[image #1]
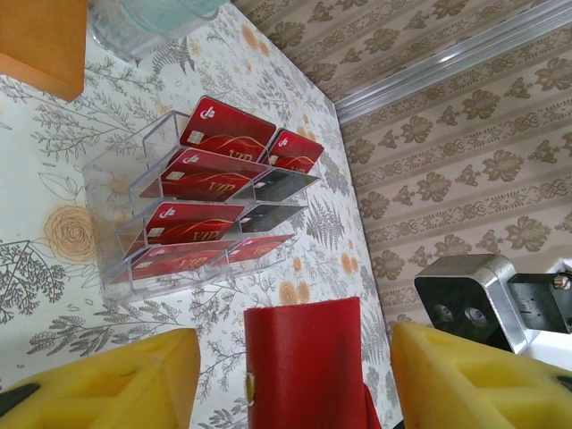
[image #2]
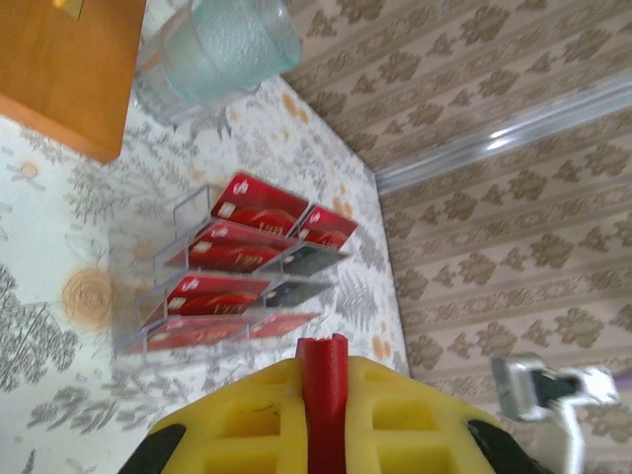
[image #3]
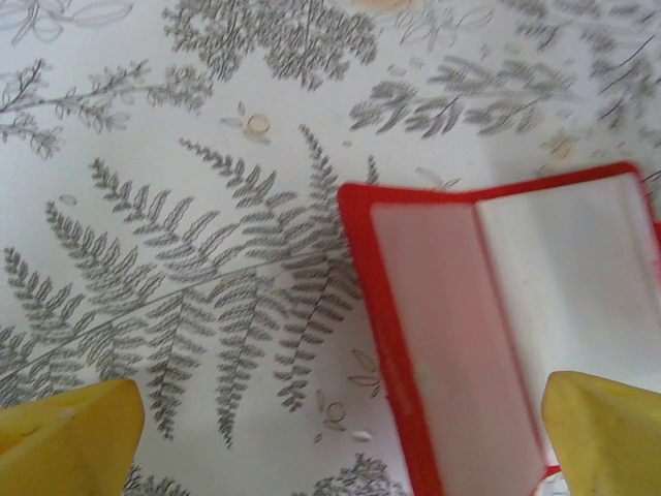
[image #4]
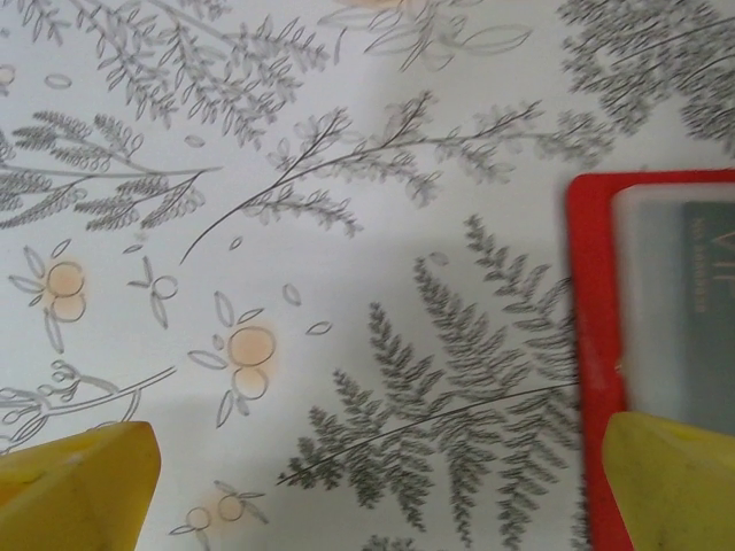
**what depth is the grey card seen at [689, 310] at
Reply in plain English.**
From the viewpoint of this photo, the grey card seen at [689, 310] is 0.118 metres away.

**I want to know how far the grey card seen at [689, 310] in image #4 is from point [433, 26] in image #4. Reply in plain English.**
Taking depth into account, the grey card seen at [689, 310] in image #4 and point [433, 26] in image #4 are 0.110 metres apart.

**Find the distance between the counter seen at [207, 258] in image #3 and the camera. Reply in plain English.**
The scene depth at the counter seen at [207, 258] in image #3 is 0.135 metres.

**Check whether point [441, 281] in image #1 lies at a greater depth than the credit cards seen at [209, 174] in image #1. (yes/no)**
no

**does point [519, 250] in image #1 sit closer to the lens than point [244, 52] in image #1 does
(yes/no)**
no

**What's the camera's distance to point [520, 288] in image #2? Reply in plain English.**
The photo places point [520, 288] in image #2 at a depth of 0.707 metres.

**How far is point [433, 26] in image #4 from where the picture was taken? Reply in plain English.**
Relative to the camera, point [433, 26] in image #4 sits at a depth of 0.137 metres.

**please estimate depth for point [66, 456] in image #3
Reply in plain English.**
Point [66, 456] in image #3 appears at a camera distance of 0.070 metres.

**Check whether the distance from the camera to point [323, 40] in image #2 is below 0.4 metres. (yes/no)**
no

